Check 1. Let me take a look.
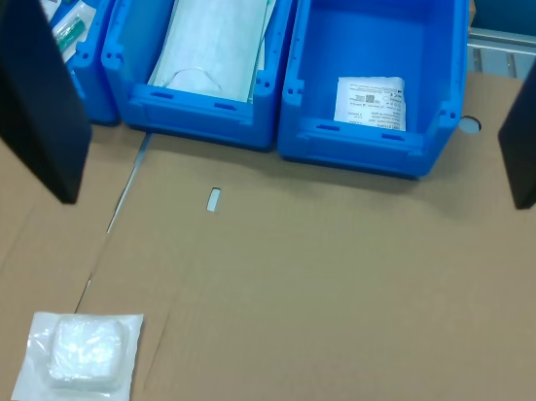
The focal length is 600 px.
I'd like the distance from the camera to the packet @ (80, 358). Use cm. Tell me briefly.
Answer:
The camera is separated from the packet @ (80, 358) by 44.6 cm.
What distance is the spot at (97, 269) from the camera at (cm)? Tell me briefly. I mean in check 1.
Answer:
The depth at the spot at (97, 269) is 51.8 cm.
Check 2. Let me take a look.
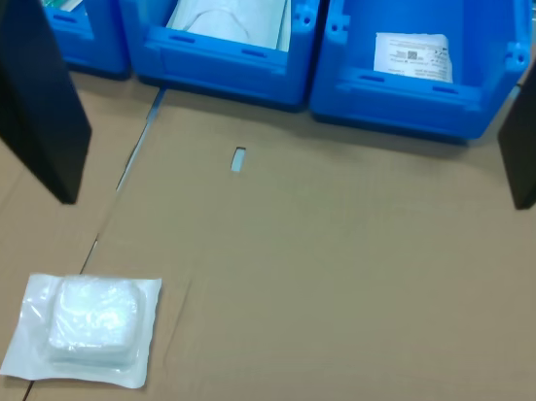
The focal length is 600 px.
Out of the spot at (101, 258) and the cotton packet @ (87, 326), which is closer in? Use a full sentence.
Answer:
Comparing how far the spot at (101, 258) and the cotton packet @ (87, 326) are from the camera, the nearer is the cotton packet @ (87, 326).
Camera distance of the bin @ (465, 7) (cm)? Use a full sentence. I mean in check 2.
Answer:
The distance from the camera to the bin @ (465, 7) is 60.3 cm.
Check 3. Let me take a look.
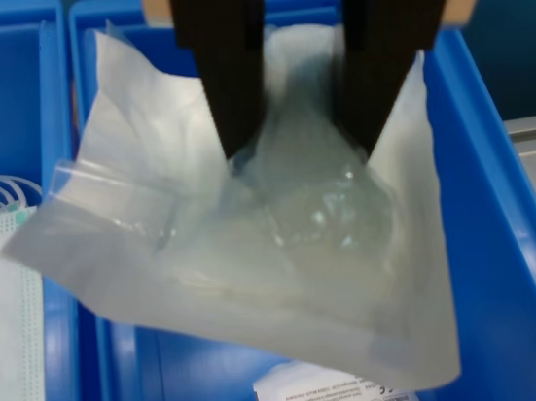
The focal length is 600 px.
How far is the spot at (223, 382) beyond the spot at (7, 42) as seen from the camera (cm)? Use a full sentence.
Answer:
How much farther the spot at (223, 382) is than the spot at (7, 42) from the camera: 4.1 cm.
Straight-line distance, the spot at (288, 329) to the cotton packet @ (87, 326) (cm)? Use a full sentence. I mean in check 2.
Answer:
Going straight from the spot at (288, 329) to the cotton packet @ (87, 326) covers 12.8 cm.
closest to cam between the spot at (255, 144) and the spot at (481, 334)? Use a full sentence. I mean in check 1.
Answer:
In the depth comparison of the spot at (255, 144) and the spot at (481, 334), the closer one is the spot at (481, 334).
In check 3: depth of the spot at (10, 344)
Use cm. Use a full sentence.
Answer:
From where the picture was taken, the spot at (10, 344) is about 27.8 cm away.
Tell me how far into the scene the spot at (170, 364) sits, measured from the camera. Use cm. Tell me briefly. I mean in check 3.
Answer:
The spot at (170, 364) is at a depth of 28.9 cm.
